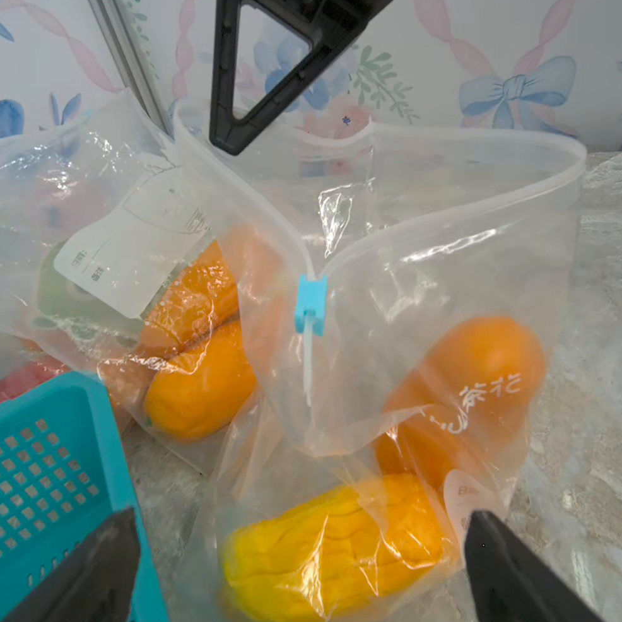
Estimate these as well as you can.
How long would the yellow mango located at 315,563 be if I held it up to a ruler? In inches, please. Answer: 4.6 inches.
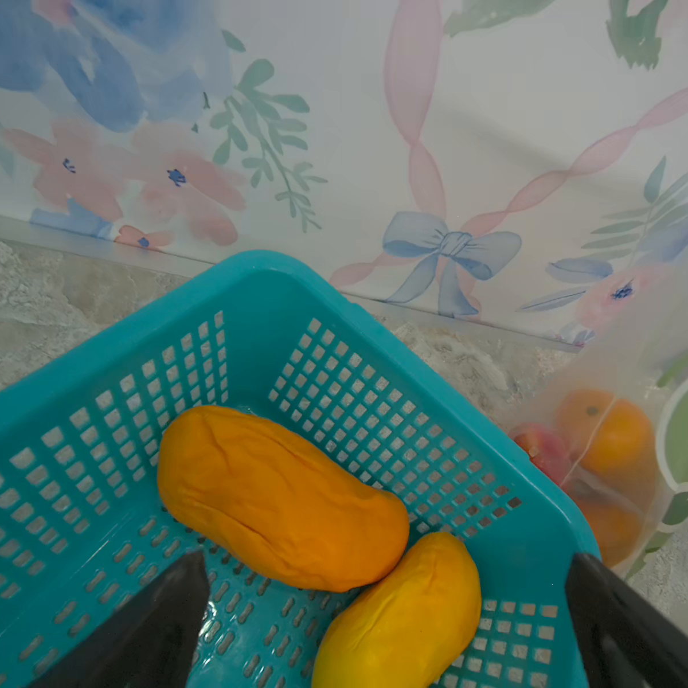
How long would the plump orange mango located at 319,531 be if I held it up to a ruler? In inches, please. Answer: 5.7 inches.
